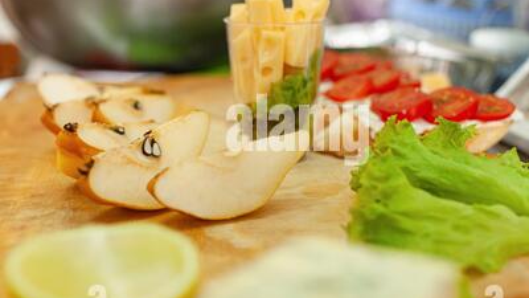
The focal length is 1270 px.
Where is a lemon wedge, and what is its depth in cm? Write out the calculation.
Position in the image: (105, 278)
Edge pixels: (7, 280), (197, 277)
Span in the image = √((197 - 7)² + (280 - 277)²) = 190 px
Physical span ≈ 6.3 cm
Distance from the camera = focal length · physical span / span in the image = 1270 · 6.3 / 190 = 42.1 cm
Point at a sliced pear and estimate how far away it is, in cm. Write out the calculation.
Position in the image: (226, 180)
Edge pixels: (155, 198), (303, 154)
Span in the image = √((303 - 155)² + (198 - 154)²) = 154 px
Physical span ≈ 6.8 cm
Distance from the camera = focal length · physical span / span in the image = 1270 · 6.8 / 154 = 56.1 cm
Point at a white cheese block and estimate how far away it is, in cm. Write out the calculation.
Position in the image: (333, 292)
Edge pixels: (199, 297), (455, 286)
Span in the image = √((455 - 199)² + (297 - 286)²) = 256 px
Physical span ≈ 8.1 cm
Distance from the camera = focal length · physical span / span in the image = 1270 · 8.1 / 256 = 40.2 cm
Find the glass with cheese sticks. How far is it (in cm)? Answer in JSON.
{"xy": [278, 43], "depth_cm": 65.3}
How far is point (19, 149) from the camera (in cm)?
71.0
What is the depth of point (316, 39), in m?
0.672
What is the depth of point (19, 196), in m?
0.613
